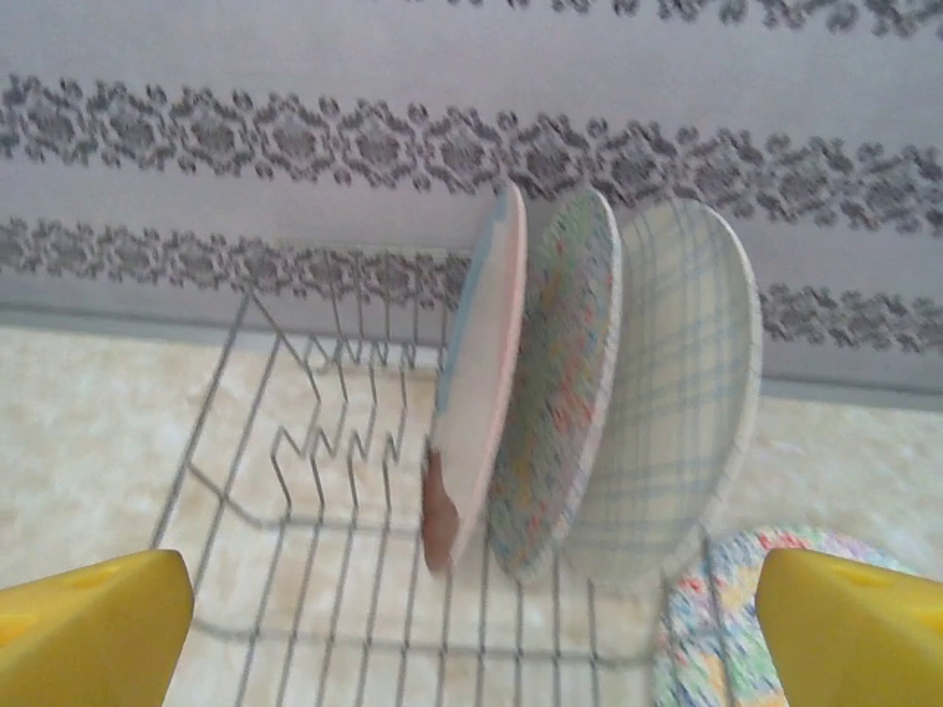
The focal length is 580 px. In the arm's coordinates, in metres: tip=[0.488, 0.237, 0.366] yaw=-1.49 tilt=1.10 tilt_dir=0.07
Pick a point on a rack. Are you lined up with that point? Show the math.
Rack: pixel (295, 486)
Spot straight below the gripper: below the image
Offset right in the image: about -0.141 m
Offset up in the image: about 0.178 m
Image right, in the arm's axes = (cos(yaw), sin(yaw)) = (cos(-1.49), sin(-1.49)) = (0.081, -0.997)
Image up, in the arm's axes = (-sin(yaw), cos(yaw)) = (0.997, 0.081)
Move = offset right * image right + offset up * image up = -0.141 * (0.081, -0.997) + 0.178 * (0.997, 0.081) = (0.166, 0.155) m
Goal = tip + move = (0.488, 0.237) + (0.166, 0.155) = (0.654, 0.392) m
Distance to move = sqrt(0.166^2 + 0.155^2) = 0.227 m
Lined up (within 0.02 m)? 0.227 >= 0.02, so no
